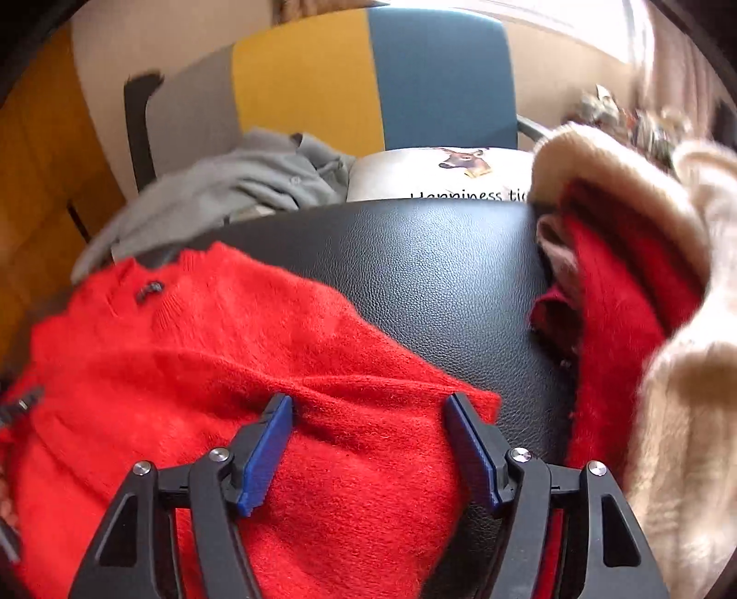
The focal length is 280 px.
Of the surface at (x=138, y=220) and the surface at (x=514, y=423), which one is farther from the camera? the surface at (x=138, y=220)
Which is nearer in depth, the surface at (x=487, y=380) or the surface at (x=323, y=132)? the surface at (x=487, y=380)
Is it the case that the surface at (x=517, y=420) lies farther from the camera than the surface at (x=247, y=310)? no
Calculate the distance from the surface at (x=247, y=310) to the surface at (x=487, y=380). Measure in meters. about 0.145 metres
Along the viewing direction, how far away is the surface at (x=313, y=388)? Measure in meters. about 0.122 metres
